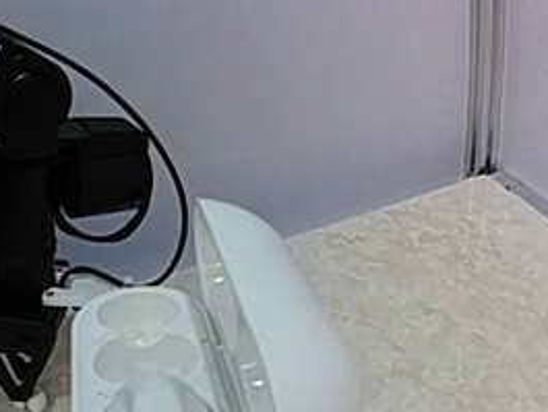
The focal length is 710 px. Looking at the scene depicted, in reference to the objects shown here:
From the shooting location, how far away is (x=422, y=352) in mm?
578

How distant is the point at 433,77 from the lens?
793 millimetres

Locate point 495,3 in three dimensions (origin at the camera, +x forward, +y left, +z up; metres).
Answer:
(0.754, -0.255, 0.223)

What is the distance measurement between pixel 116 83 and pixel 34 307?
24.6cm

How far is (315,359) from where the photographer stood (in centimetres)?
8.7

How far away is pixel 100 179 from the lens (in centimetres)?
49.0

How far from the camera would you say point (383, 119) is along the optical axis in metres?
0.788

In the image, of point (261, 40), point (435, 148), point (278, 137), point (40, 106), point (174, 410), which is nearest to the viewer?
point (174, 410)

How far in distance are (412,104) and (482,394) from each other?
1.227 feet

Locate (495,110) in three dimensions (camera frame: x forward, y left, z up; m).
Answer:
(0.821, -0.269, 0.110)

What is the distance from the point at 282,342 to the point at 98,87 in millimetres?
567

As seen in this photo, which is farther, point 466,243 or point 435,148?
point 435,148

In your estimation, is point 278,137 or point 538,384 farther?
point 278,137

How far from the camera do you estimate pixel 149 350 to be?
10.4cm

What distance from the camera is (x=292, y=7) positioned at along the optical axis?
26.81 inches

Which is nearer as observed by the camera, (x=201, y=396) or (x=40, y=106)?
(x=201, y=396)

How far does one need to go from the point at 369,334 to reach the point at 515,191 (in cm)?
31.4

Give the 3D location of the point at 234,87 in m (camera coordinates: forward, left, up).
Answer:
(0.694, 0.038, 0.117)

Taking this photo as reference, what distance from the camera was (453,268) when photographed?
2.203ft

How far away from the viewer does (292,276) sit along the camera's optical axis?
0.341 ft

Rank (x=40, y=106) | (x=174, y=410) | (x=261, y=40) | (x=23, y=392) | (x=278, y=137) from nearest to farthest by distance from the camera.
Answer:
(x=174, y=410)
(x=40, y=106)
(x=23, y=392)
(x=261, y=40)
(x=278, y=137)

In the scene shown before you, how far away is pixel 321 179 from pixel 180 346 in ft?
2.264

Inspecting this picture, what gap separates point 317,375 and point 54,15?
1.875 ft
